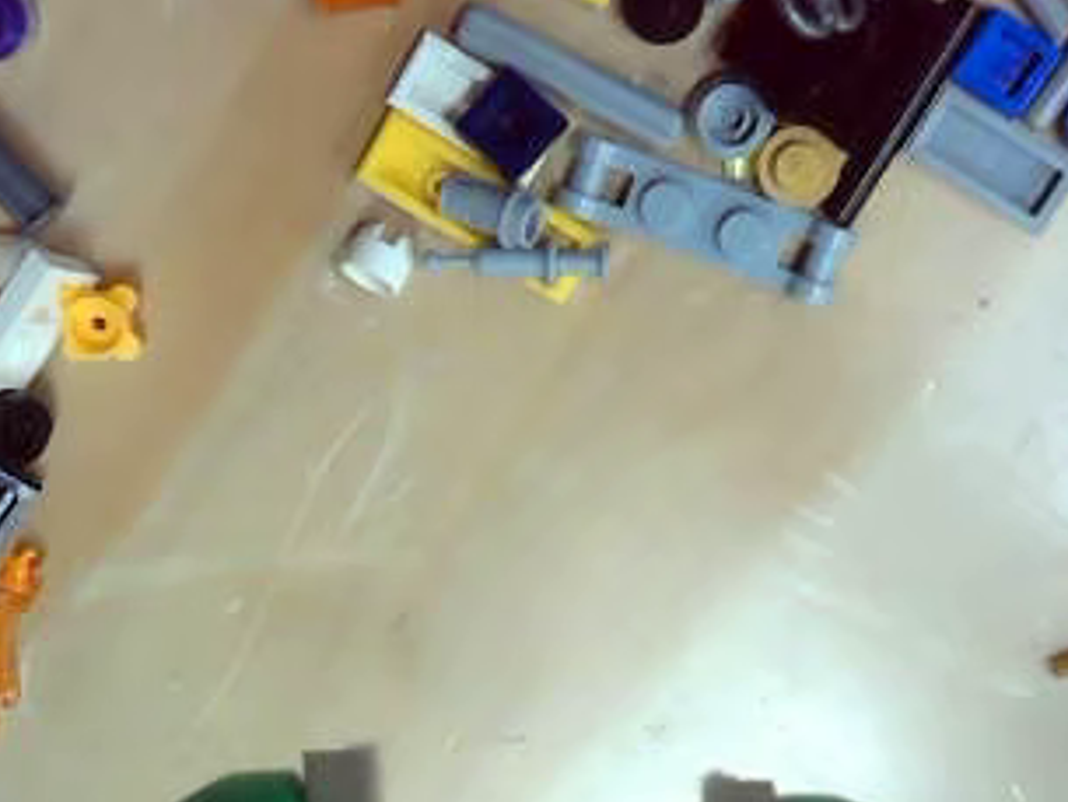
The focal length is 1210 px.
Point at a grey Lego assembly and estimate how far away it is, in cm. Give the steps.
Location: (491, 36)
Edge pixels: (460, 19), (684, 135)
Span in pixels = sqrt((684 - 460)**2 + (135 - 19)**2) = 252 px
Actual span ~ 2.6 cm
Distance = focal length * actual span / span in pixels = 1210 * 2.6 / 252 = 12.5 cm
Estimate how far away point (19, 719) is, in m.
0.152
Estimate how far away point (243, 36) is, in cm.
13.2
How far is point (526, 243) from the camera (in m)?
0.129
